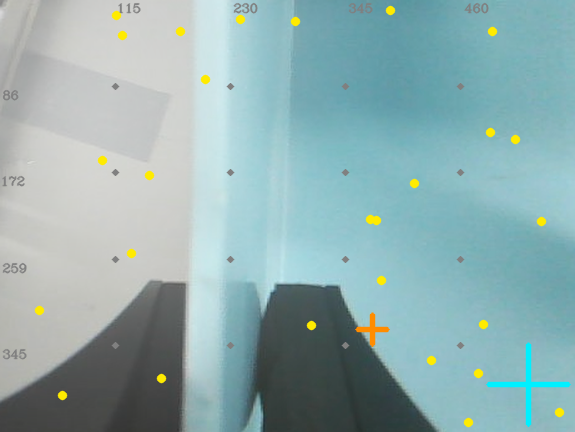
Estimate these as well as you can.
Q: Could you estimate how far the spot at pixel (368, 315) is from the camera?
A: Around 21.3 cm.
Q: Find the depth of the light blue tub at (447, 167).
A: Roughly 20.4 cm.
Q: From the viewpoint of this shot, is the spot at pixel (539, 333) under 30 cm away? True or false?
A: True
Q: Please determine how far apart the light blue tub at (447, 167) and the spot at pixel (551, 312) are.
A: Roughly 5.7 cm.
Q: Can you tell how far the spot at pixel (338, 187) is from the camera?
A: That's 21.1 cm.
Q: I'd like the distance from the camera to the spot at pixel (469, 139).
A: About 20.2 cm.
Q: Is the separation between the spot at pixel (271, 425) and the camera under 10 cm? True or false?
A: True
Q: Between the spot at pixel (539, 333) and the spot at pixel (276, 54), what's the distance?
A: Just about 12.4 cm.
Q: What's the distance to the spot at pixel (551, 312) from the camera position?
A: I'd say 20.8 cm.
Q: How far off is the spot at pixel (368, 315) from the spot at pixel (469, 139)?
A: It comes to 6.6 cm.
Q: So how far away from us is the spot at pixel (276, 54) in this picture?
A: The depth is 16.0 cm.
